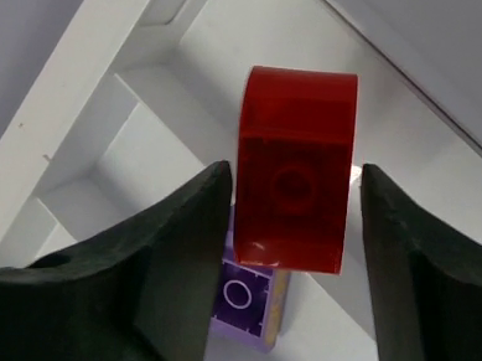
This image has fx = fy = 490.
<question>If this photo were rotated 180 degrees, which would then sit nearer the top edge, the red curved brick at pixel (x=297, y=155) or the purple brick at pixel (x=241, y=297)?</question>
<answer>the purple brick</answer>
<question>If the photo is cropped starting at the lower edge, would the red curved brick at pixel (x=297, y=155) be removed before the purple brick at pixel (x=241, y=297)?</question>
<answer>no</answer>
